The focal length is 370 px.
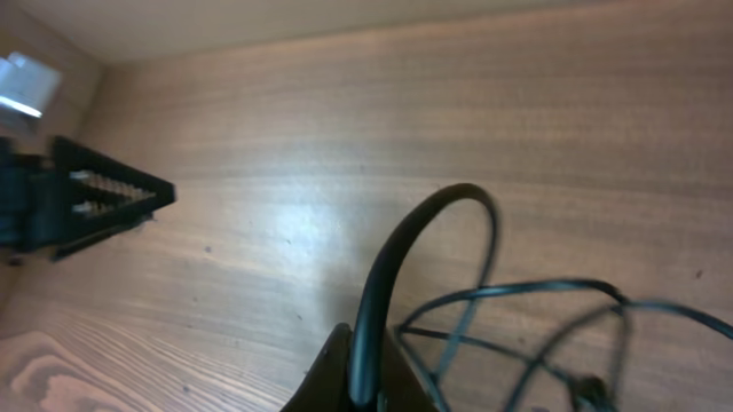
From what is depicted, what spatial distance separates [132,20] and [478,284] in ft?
2.365

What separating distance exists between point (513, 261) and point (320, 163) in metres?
0.278

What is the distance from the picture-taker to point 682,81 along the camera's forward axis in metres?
0.375

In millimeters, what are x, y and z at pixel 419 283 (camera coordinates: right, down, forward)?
(64, 87, 415)

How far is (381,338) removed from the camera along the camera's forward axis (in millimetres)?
75

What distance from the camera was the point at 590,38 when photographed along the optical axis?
0.424 meters

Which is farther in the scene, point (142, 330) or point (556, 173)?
point (142, 330)

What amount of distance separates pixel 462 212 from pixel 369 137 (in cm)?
16.2

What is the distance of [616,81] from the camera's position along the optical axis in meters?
0.399

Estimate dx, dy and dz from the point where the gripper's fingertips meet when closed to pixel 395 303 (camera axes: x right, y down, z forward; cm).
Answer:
(3.7, 7.6, 32.3)

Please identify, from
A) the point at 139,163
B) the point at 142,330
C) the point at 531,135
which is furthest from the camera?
the point at 139,163

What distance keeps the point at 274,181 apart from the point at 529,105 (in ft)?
1.143

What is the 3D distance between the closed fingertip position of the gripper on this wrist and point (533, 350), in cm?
32.4

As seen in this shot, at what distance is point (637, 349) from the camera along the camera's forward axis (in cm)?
32.4

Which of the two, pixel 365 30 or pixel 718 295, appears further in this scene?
pixel 365 30

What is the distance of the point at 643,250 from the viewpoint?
1.130 feet

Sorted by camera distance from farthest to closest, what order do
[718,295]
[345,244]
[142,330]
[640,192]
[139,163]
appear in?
[139,163]
[142,330]
[345,244]
[640,192]
[718,295]

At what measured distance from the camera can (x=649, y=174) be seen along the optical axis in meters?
0.361

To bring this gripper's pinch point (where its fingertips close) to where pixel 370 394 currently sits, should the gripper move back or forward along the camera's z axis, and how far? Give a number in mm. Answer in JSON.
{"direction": "back", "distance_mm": 30}

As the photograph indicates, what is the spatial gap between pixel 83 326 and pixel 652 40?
878 millimetres

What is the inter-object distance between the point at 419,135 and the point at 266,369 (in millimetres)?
346

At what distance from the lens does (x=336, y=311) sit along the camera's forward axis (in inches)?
17.35

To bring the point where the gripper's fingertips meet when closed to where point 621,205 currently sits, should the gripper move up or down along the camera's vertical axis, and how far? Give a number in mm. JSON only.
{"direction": "up", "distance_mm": 35}

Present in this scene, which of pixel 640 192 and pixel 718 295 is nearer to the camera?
pixel 718 295

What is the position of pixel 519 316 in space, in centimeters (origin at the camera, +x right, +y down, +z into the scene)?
(15.6, 11.1, 36.7)

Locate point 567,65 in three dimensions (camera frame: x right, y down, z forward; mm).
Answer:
(236, -161, 425)

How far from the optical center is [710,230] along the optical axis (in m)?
0.330
